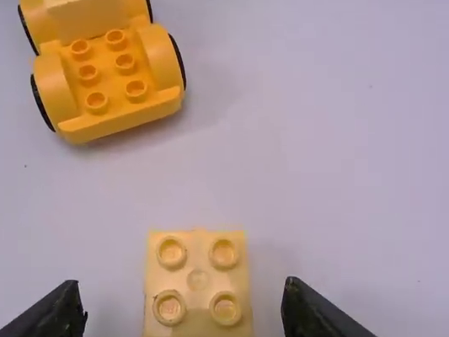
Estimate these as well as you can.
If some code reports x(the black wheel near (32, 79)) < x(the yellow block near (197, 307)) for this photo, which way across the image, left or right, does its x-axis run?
Right.
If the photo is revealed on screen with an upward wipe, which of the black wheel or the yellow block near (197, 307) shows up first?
The yellow block.
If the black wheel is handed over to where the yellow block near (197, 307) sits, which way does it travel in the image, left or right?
Right.
